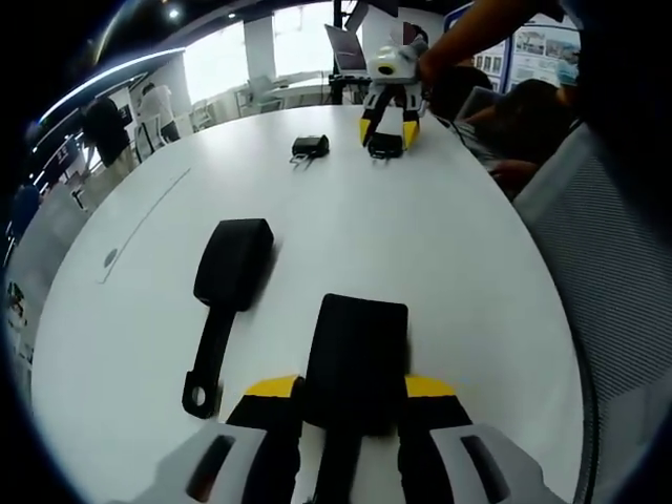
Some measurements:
> Which is closest to the camera between pixel (307, 251) and pixel (505, 362)?
pixel (505, 362)
> what depth is pixel (226, 134) at
[millimeters]
~468 mm
> Between pixel (458, 349) and pixel (397, 295), how much farther out is the latter (millimeters)?
~28 mm
> What's the range from the camera to pixel (503, 362) (millimeters)?
~116 mm
> Compute the norm of the vector from pixel (397, 295) to pixel (505, 362). [millimeters]
~97 mm
